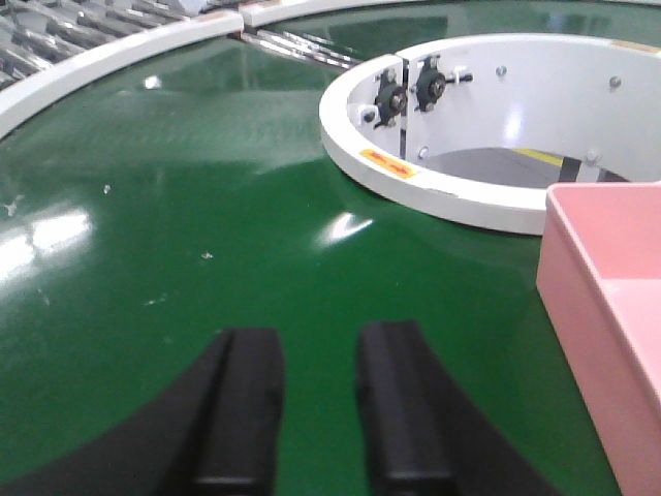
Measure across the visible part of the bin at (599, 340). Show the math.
True span ≈ 20.2 cm
Endpoints: (599, 183), (599, 438)
Span in the image = 438 − 183 = 255 px
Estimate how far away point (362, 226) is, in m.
0.566
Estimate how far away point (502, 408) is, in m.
0.375
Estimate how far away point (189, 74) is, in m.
1.016
